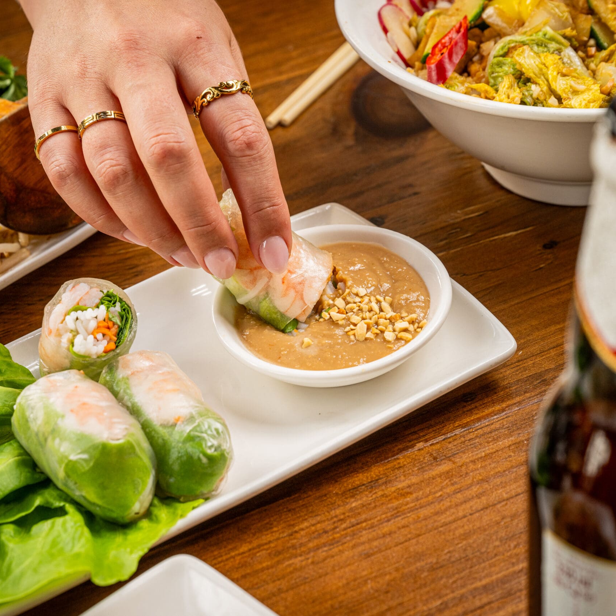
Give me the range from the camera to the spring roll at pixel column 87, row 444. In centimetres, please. Close to 39.5 cm.
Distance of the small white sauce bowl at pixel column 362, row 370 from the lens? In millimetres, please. It's roughly 431 mm from the lens.
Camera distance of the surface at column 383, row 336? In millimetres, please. 450 mm.
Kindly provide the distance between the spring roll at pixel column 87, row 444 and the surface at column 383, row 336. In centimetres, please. It comes to 13.0 cm.
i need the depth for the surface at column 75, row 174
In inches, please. The surface at column 75, row 174 sits about 18.1 in away.
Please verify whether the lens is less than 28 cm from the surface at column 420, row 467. nope
